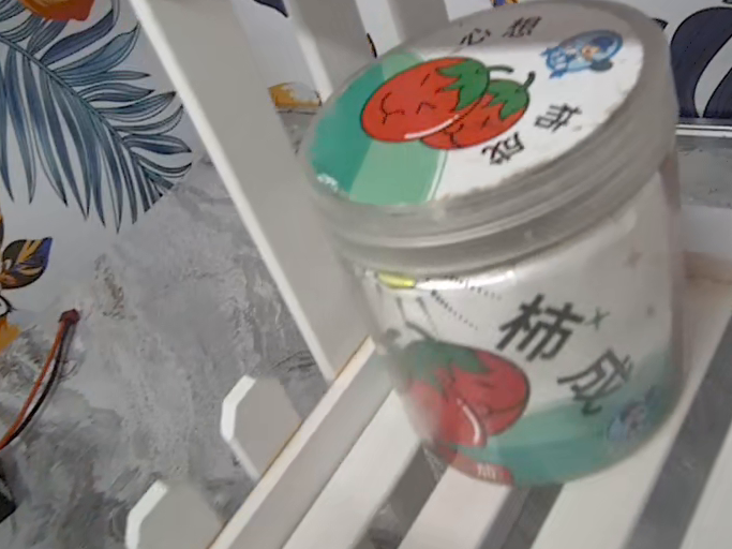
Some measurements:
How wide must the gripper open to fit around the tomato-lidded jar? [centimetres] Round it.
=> 7 centimeters.
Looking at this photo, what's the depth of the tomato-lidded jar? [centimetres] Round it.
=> 14 centimeters.
